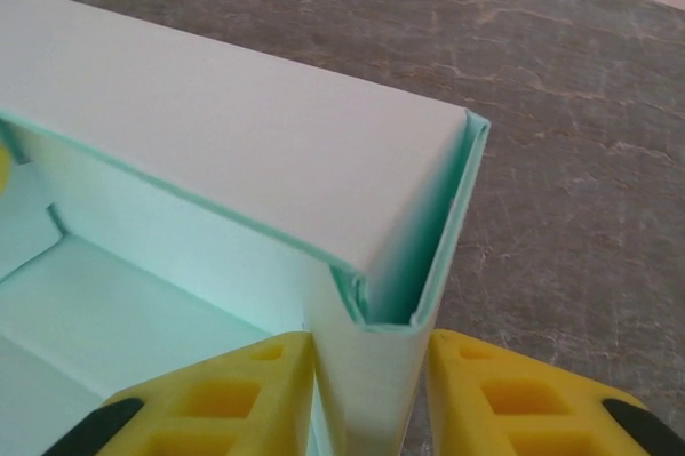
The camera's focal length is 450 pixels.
hmm, the paper box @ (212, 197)... left of my hand or right?
Left

depth of the paper box
No need to be exact.
69 millimetres

